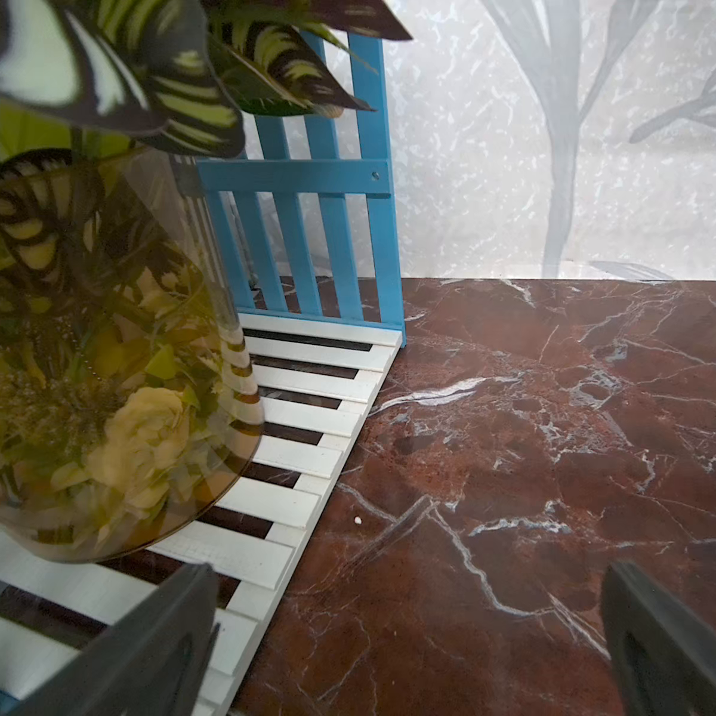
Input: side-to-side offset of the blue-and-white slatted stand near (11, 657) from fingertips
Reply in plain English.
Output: For the blue-and-white slatted stand near (11, 657): 16.8 cm to the left.
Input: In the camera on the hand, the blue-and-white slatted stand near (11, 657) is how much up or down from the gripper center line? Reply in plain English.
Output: 9.7 cm down relative to the gripper axis.
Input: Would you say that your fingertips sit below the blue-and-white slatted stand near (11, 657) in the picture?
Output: No.
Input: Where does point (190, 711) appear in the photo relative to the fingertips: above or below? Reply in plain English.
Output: In the photo, point (190, 711) is below the fingertips.
